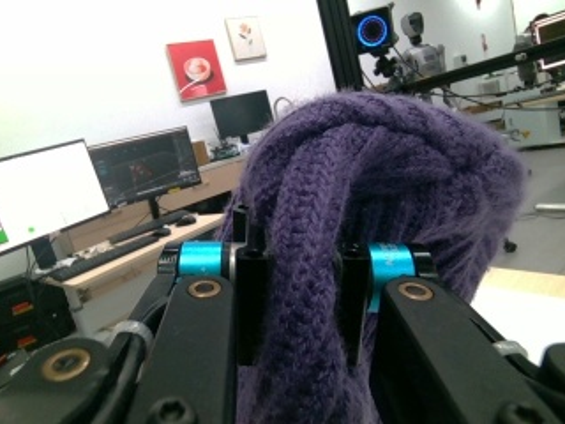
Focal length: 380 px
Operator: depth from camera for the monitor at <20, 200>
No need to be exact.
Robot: About 1.4 metres
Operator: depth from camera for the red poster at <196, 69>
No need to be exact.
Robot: About 3.3 metres
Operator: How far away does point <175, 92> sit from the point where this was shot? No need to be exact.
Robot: About 3.2 metres
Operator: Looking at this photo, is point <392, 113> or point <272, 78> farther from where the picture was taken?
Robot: Point <272, 78>
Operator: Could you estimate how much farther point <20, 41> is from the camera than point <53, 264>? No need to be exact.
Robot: About 0.9 metres
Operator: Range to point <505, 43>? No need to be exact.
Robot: About 4.9 metres
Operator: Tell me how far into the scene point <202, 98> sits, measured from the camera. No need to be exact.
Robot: About 3.3 metres
